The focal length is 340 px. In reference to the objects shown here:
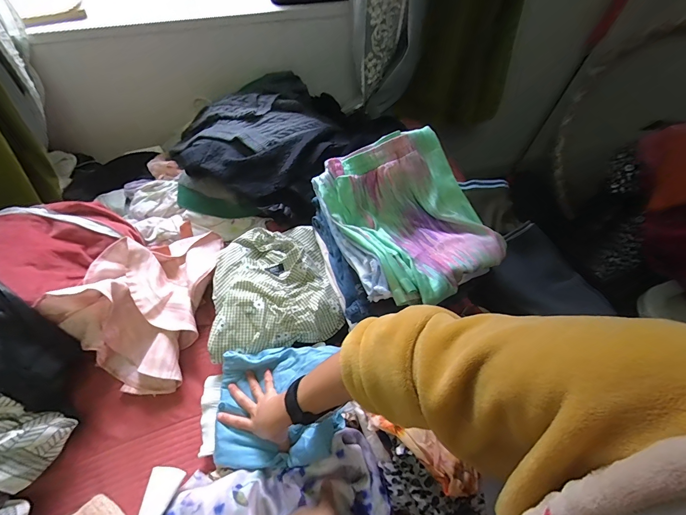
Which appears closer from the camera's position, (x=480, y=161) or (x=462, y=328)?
(x=462, y=328)

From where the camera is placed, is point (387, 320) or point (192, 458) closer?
point (387, 320)

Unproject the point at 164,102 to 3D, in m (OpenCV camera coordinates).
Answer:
(-0.575, -0.500, 1.087)

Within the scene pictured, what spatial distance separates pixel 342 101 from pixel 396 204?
617 millimetres

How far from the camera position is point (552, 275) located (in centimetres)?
67.2

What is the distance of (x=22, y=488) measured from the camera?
537 millimetres

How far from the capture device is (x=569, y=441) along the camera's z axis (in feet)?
0.58

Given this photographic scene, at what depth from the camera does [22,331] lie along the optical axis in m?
0.58

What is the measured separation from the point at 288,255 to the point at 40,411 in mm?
513

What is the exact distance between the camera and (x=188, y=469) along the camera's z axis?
586mm

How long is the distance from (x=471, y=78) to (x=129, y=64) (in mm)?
1084

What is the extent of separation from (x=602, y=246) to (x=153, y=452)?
126.1 cm

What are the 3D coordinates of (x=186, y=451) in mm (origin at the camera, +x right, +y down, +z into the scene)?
(-282, 349, 609)

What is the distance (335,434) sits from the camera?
541mm

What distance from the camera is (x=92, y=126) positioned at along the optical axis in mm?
1037

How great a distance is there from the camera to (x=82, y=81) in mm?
961

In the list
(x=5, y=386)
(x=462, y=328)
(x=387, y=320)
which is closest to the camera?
(x=462, y=328)

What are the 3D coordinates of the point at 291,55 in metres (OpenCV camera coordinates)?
(-0.158, -0.618, 1.037)

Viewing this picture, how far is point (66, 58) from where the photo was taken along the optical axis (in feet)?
2.98

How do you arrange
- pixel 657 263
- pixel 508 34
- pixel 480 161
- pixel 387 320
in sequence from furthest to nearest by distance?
pixel 480 161, pixel 508 34, pixel 657 263, pixel 387 320

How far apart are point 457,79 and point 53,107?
50.26 inches

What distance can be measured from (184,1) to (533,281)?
3.848ft
